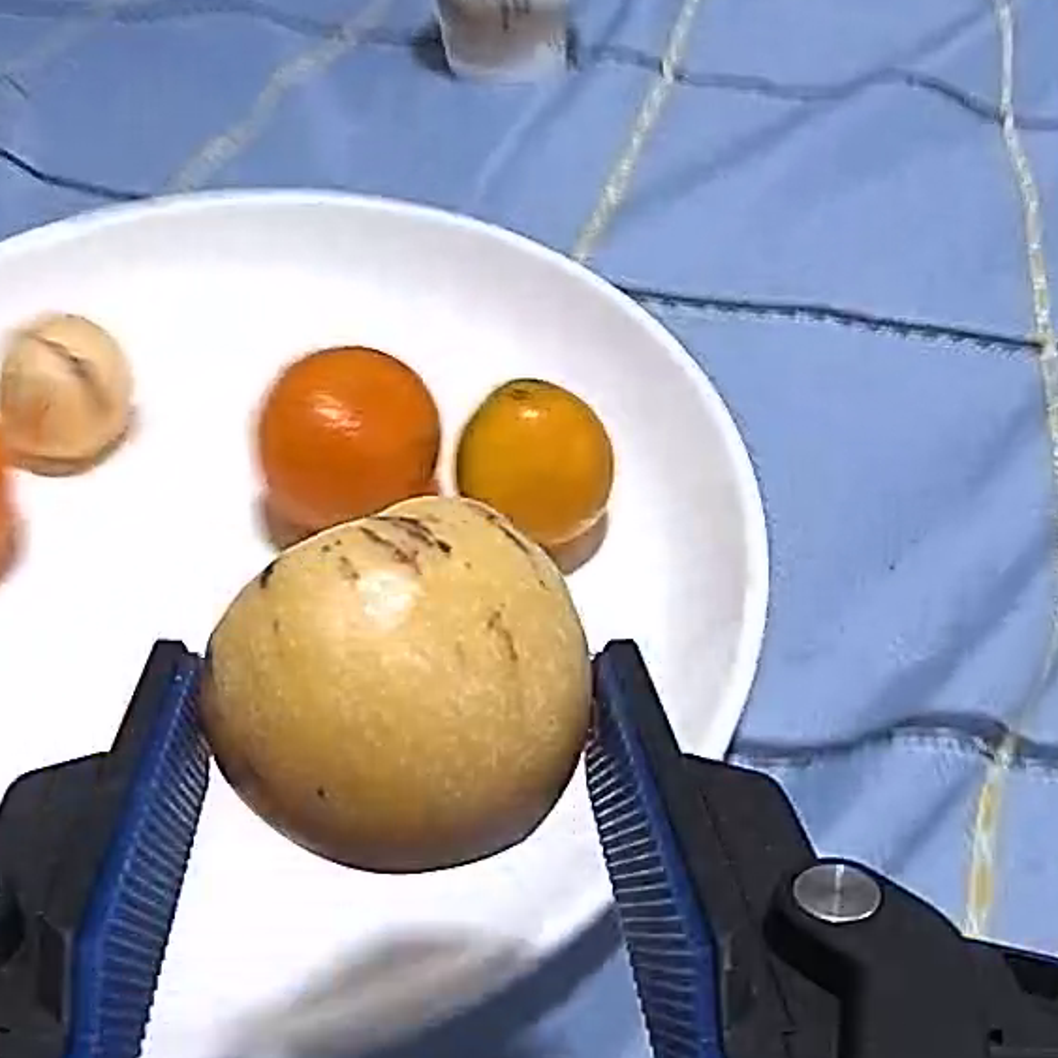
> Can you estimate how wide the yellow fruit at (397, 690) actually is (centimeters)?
~3.8 cm
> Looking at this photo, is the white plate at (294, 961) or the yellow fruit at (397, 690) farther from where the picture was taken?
the white plate
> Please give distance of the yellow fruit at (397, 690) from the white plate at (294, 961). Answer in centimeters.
~12.4 cm
